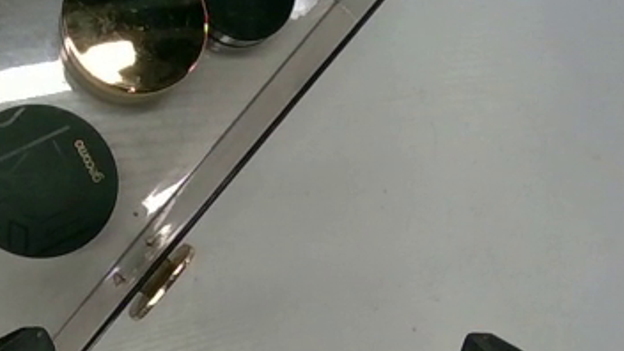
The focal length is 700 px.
Input: If the larger black compact near (34, 181) and the gold-lidded jar near (133, 22) traded places, would the gold-lidded jar near (133, 22) end up to the right or left of the larger black compact near (34, 181)?
Output: Left
Input: Where should a robot be, left or right of the larger black compact near (34, 181), to pull it away from the side edge of the picture it's nearest?
Output: Right
Input: Is the gripper's right side, from the camera's view, the side facing the gold knob near (163, 277)?
Output: No
Input: Scrolling through this picture from its upper end, which of the larger black compact near (34, 181) or the gold-lidded jar near (133, 22) do you come across first?
Output: The gold-lidded jar
